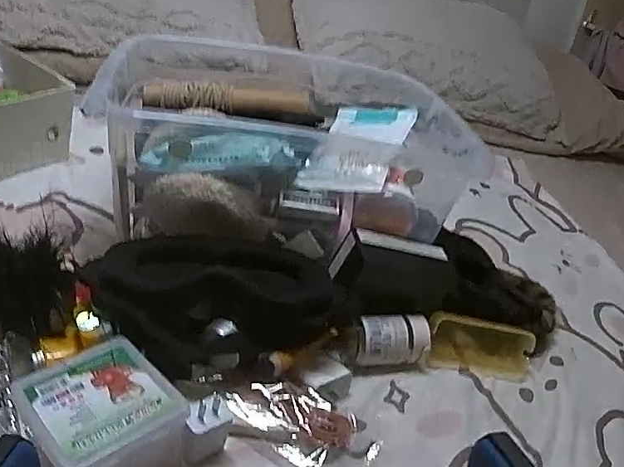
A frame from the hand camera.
To shrink the gap between the white plug at <206, 425> and the small jar at <388, 338>, which way in the picture should the white plug at <206, 425> be slid, left or right?
Options: right | left
-> right
To correct an aim that landed on the white plug at <206, 425> when the small jar at <388, 338> was the target, which way in the image should it move, left or right?
Options: right | left
-> right
